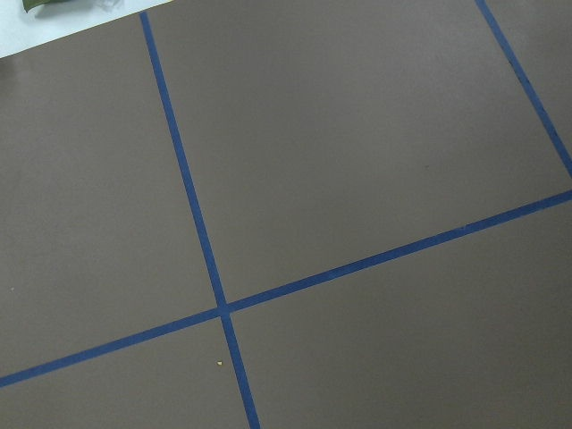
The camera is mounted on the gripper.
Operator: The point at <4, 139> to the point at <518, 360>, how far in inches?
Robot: 24.5 in.
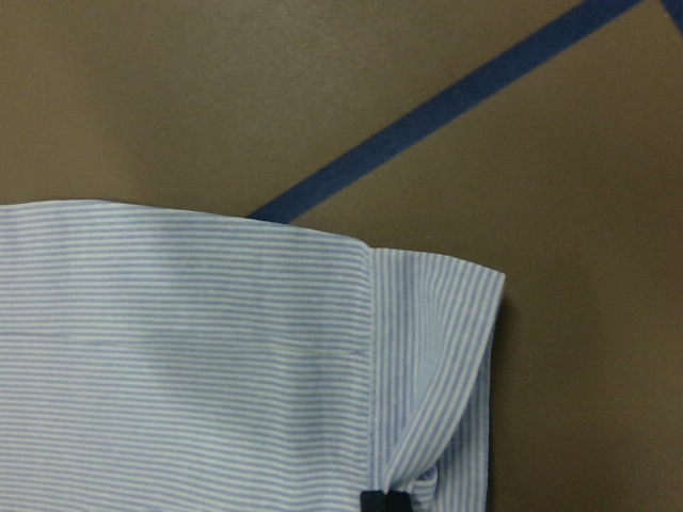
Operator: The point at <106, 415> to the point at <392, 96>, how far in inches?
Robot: 6.3 in.
